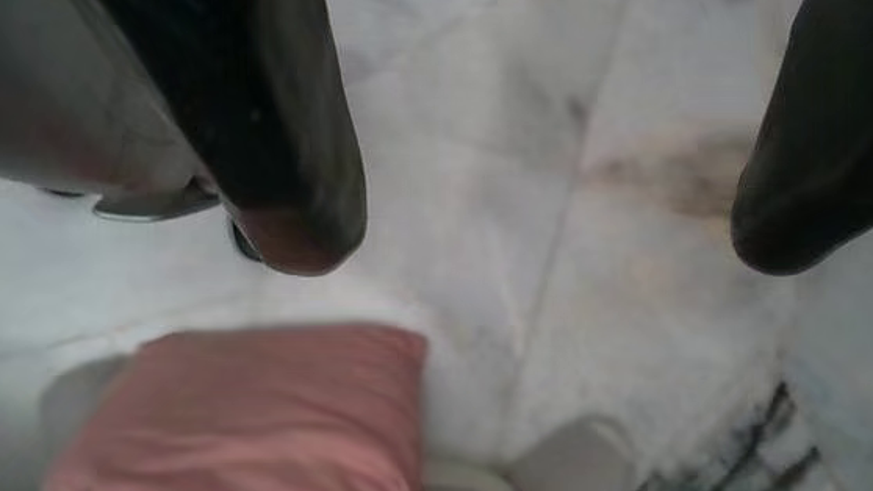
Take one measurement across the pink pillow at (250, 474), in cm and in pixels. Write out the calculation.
Real size ≈ 26.0 cm
Edges: (50, 474), (420, 474)
Apparent size = 420 − 50 = 370 px
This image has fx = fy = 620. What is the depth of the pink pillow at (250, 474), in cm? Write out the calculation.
Depth = focal length × real size ÷ apparent size = 620 × 26.0 ÷ 370 = 43.6 cm
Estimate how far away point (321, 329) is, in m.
0.585
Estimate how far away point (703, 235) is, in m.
0.649
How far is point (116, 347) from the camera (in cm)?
58.4
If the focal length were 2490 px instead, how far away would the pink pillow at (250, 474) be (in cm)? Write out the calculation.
Depth = focal length × real size ÷ apparent size = 2490 × 26.0 ÷ 370 = 175.0 cm
